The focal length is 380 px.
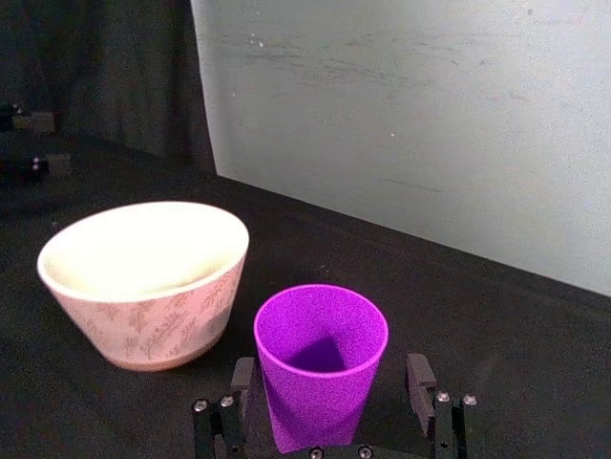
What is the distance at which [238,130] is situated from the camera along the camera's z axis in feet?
3.093

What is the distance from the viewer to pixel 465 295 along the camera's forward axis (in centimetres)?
35.4

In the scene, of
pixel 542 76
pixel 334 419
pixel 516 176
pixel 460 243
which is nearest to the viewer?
pixel 334 419

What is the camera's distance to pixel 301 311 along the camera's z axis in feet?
0.680

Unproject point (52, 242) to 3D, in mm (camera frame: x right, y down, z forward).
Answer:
(-170, 8, 250)

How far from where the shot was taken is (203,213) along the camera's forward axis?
31.3cm

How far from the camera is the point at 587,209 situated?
0.600 meters

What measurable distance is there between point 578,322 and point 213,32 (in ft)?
2.938

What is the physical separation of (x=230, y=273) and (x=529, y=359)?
0.785 feet

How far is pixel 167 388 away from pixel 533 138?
0.634 metres

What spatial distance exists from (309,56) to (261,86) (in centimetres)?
14.5

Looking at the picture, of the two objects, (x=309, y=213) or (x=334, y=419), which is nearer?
(x=334, y=419)

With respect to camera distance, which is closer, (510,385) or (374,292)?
(510,385)

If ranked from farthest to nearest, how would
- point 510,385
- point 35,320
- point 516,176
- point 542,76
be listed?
point 516,176 → point 542,76 → point 35,320 → point 510,385

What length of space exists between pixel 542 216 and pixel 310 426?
2.064 ft

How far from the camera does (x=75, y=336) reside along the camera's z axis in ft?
0.924

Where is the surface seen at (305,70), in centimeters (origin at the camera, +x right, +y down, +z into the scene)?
(0.2, -33.2, 77.8)

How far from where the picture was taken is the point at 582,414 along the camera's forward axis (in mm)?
252

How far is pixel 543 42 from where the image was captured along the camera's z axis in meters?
0.552

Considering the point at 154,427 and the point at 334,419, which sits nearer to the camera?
the point at 334,419

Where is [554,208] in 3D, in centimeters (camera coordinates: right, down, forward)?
(41.8, -3.5, 62.4)

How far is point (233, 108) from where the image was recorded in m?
0.924

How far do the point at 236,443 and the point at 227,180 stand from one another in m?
0.487
